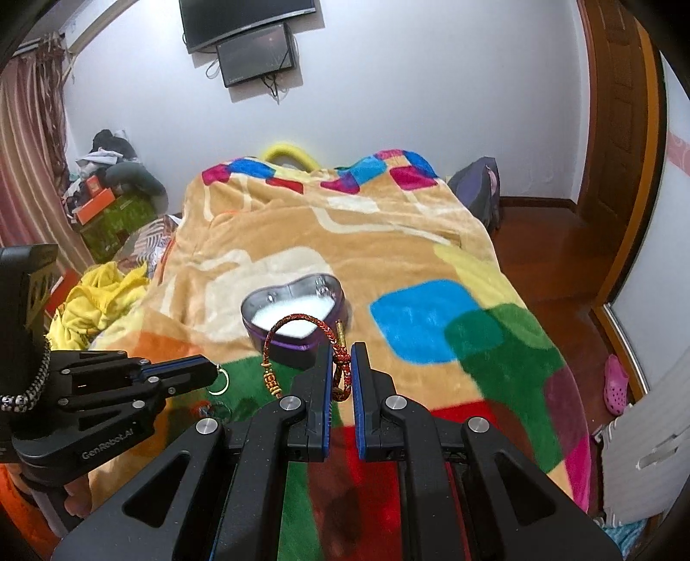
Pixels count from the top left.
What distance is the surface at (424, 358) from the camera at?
Maybe 198 millimeters.
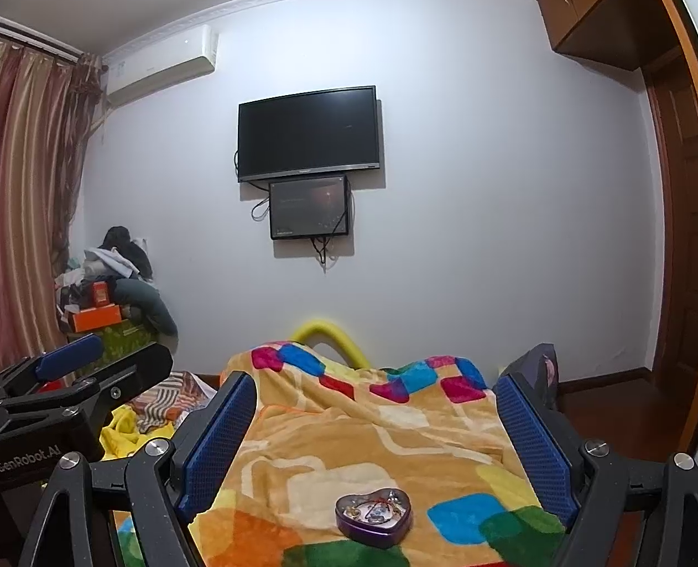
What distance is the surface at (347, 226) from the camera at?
Maybe 1605 millimeters.
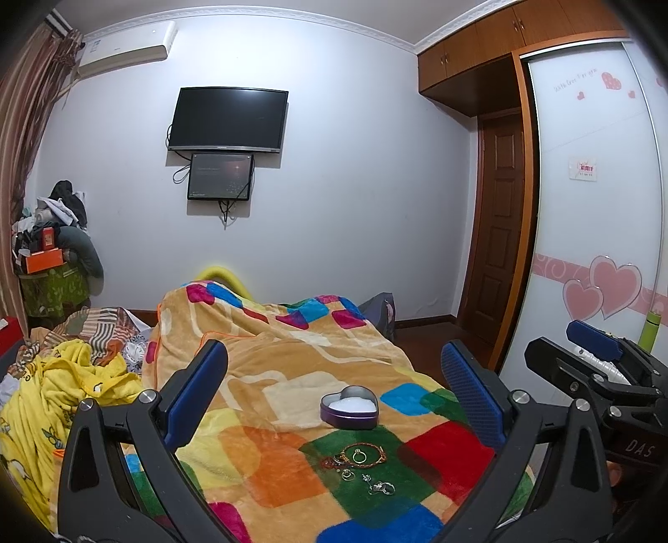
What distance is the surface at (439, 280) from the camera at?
Maybe 2195 millimeters.
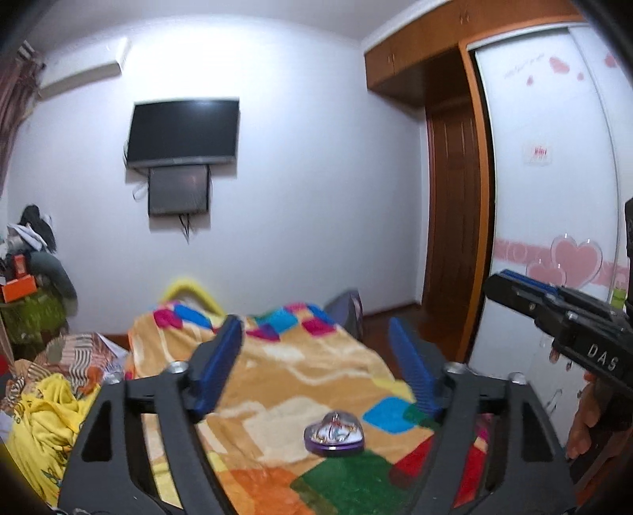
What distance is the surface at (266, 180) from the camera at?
Maybe 1531 millimeters.
